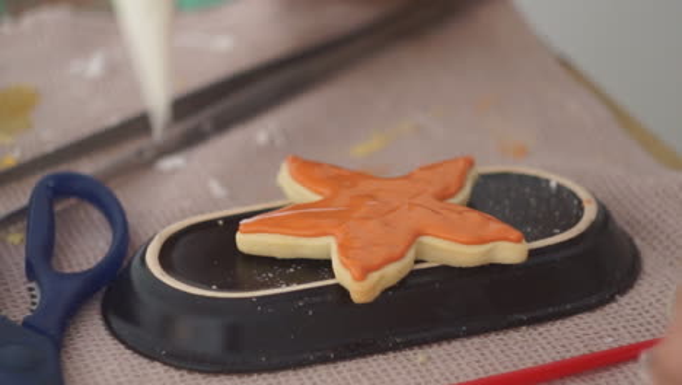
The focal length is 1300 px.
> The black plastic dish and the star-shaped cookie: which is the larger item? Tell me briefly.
That would be the black plastic dish.
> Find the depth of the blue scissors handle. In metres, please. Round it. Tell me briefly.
Roughly 0.41 m from the viewpoint.
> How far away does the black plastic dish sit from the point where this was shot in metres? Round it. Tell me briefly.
About 0.38 m.
